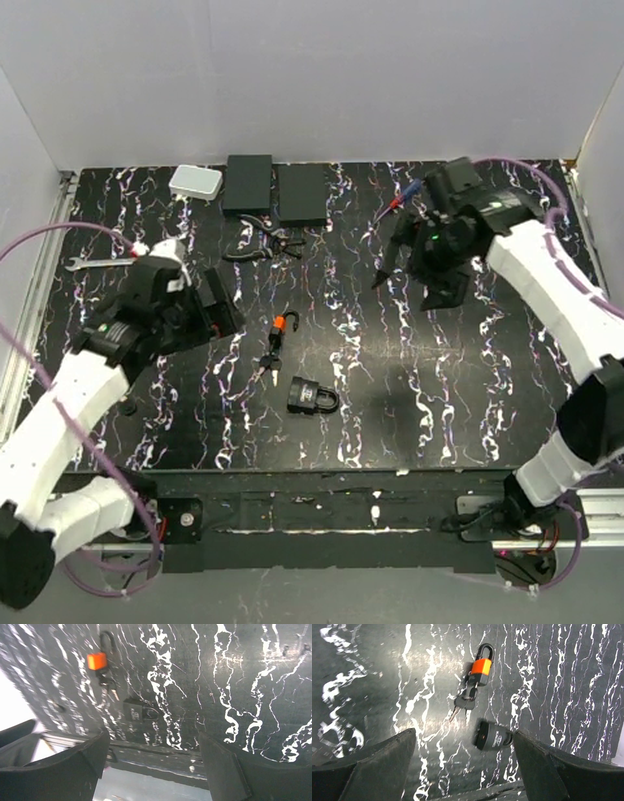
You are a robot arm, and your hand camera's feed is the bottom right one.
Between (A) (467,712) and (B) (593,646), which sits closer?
(A) (467,712)

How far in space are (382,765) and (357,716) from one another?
191mm

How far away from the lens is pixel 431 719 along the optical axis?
0.29 metres

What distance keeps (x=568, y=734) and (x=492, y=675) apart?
1.020 feet

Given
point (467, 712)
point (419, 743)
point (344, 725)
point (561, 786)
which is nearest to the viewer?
point (561, 786)

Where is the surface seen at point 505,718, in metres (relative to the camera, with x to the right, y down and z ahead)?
(0.081, 0.013, 0.361)

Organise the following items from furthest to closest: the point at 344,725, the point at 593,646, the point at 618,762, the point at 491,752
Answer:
the point at 618,762
the point at 593,646
the point at 491,752
the point at 344,725

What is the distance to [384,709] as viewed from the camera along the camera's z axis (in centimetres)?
25.5

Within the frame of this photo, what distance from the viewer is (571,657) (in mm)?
419

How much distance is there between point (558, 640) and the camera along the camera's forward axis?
390 mm

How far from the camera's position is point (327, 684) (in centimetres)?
21.9

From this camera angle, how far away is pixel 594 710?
509 mm

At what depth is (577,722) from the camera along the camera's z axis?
482 mm

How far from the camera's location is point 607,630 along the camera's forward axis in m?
0.46

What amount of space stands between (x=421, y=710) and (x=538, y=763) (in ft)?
0.72

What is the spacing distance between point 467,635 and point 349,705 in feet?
0.72

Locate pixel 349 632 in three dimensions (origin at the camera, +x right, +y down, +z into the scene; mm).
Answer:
(-160, -109, 219)

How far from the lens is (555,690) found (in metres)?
0.41

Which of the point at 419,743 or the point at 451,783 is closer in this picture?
the point at 419,743

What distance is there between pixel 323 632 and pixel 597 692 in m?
0.65

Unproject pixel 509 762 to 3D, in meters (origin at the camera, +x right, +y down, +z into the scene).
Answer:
(0.099, 0.118, 0.391)

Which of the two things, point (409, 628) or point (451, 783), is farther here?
point (451, 783)

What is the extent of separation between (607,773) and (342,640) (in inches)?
11.53
